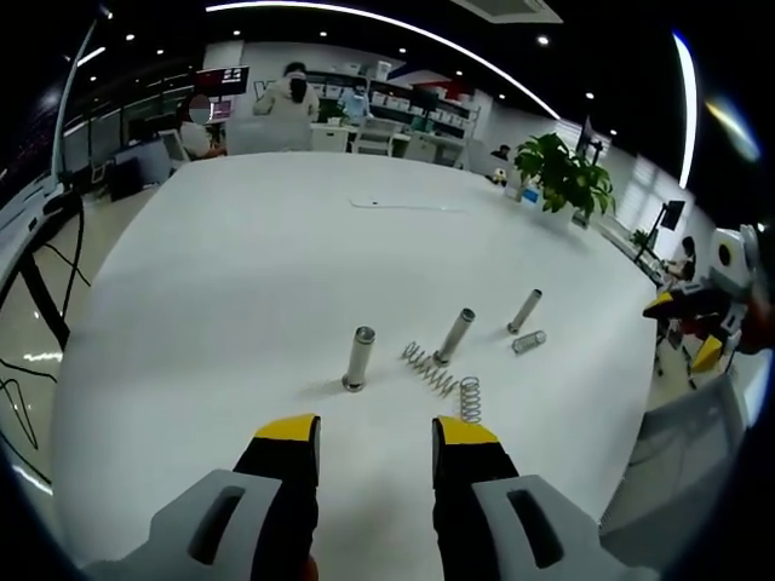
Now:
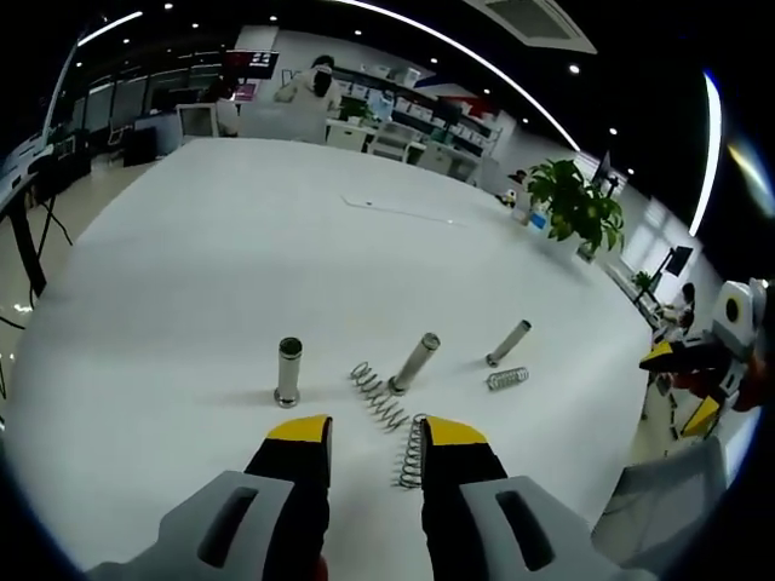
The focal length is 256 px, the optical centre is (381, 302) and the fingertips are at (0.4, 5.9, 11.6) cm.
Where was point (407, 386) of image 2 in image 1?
[449, 358]
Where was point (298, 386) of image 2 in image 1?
[366, 370]
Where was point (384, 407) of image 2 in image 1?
[436, 377]
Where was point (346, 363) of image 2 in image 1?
[396, 346]
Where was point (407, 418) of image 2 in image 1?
[455, 384]
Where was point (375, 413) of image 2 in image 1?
[430, 383]
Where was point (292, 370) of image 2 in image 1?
[364, 355]
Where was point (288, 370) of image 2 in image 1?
[361, 356]
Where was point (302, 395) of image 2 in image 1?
[367, 378]
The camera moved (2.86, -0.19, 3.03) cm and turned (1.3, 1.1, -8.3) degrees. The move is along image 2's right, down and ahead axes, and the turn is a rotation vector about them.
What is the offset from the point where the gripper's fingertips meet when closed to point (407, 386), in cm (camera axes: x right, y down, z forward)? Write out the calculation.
Match in image 1: (449, 358)
Lens distortion: too large to triangulate
Estimated depth ≈ 18.0 cm
Right of the camera ≈ 1.9 cm
Down from the camera ≈ 6.2 cm
From the fingertips = (right, down, depth) - fingertips = (1.9, 6.2, 18.0) - (0.4, 5.9, 11.6) = (1.5, 0.3, 6.4) cm
Is that point where the fingertips would close? no
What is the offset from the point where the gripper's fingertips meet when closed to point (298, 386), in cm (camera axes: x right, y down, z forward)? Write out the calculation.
Match in image 1: (366, 370)
Lens distortion: too large to triangulate
Estimated depth ≈ 16.2 cm
Right of the camera ≈ -5.7 cm
Down from the camera ≈ 5.8 cm
From the fingertips = (right, down, depth) - fingertips = (-5.7, 5.8, 16.2) - (0.4, 5.9, 11.6) = (-6.1, -0.1, 4.6) cm
Is that point where the fingertips would close? no
